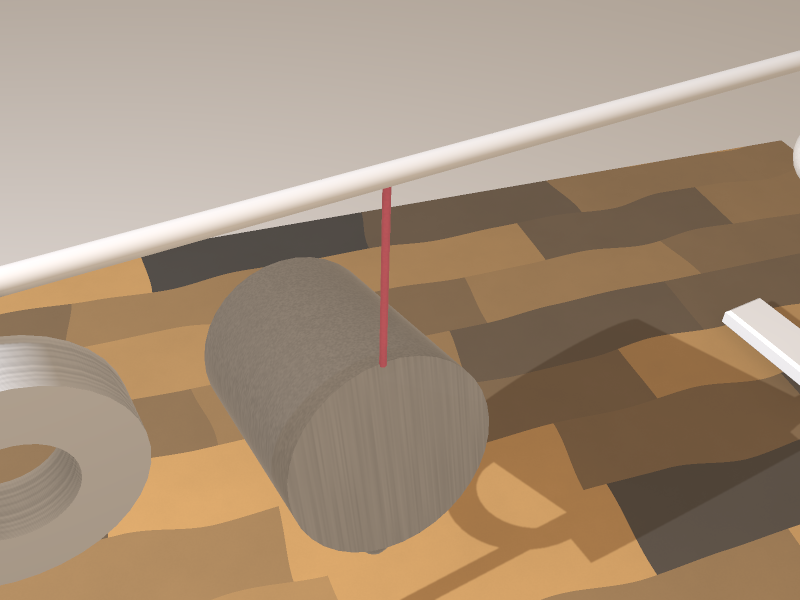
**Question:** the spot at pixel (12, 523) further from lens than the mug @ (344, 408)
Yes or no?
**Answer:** No.

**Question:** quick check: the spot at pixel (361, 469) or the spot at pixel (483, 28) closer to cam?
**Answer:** The spot at pixel (361, 469).

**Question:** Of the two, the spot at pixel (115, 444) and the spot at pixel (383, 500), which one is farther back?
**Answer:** The spot at pixel (383, 500).

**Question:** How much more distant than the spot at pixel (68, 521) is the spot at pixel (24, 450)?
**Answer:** 9.4 inches.

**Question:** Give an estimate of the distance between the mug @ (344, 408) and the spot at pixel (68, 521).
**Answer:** 3.6 inches.

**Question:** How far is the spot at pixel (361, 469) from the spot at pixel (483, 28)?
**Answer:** 108.5 inches.

